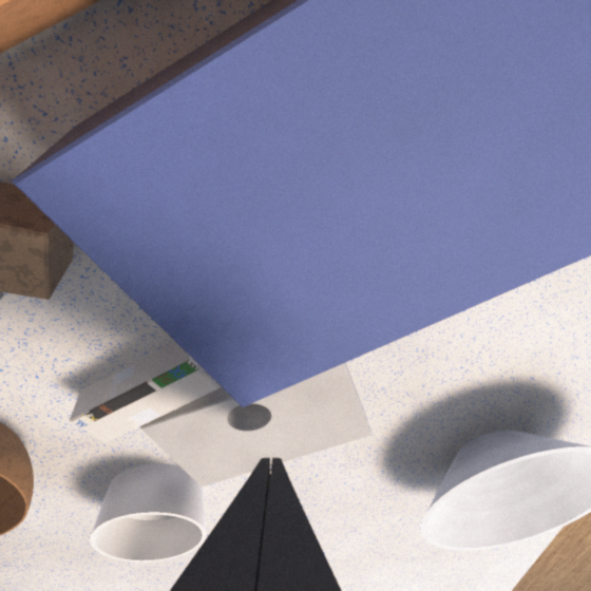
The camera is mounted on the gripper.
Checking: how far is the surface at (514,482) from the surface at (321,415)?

6.7 inches.

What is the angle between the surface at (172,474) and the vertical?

8°.

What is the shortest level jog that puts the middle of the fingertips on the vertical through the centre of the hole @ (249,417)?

0.3 inches.

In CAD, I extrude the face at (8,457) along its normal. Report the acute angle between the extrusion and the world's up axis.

77°.

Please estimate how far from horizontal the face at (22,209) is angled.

90°.

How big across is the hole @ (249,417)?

0.8 inches.

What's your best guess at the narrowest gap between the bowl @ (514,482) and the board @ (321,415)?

2.0 inches.

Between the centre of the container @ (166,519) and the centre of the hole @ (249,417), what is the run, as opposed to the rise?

3.9 inches.

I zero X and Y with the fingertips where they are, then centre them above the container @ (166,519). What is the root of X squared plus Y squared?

4.0 inches.

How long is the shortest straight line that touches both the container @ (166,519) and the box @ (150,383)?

1.8 inches.

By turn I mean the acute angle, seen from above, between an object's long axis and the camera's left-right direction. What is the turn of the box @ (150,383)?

28°.

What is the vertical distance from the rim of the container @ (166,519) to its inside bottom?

0.8 inches.

